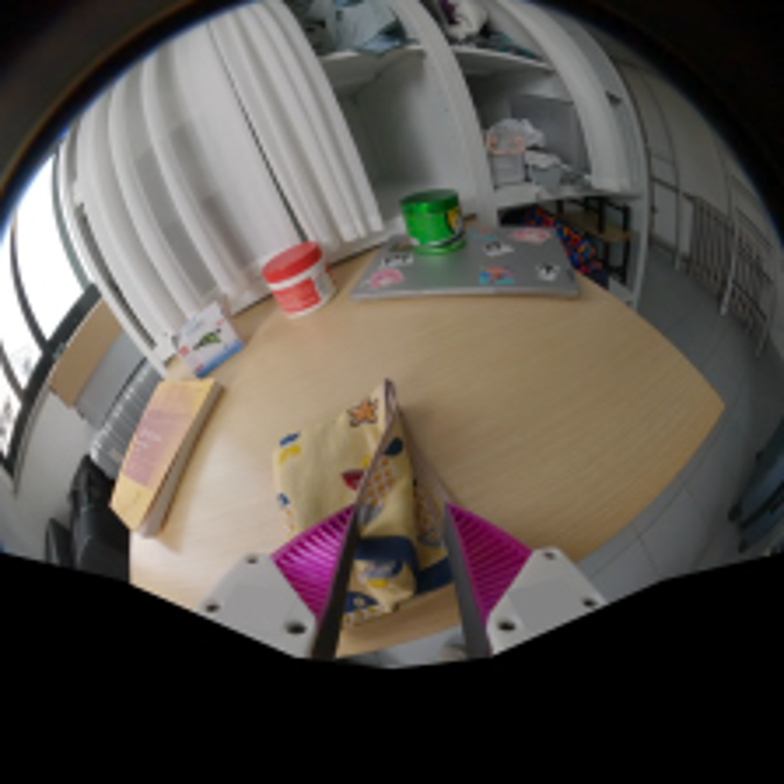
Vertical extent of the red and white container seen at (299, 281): 8.8cm.
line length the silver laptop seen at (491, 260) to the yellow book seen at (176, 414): 48.7cm.
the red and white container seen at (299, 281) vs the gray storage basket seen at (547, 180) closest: The red and white container.
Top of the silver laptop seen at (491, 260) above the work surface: 2.0cm.
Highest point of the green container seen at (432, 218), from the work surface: 10.2cm.
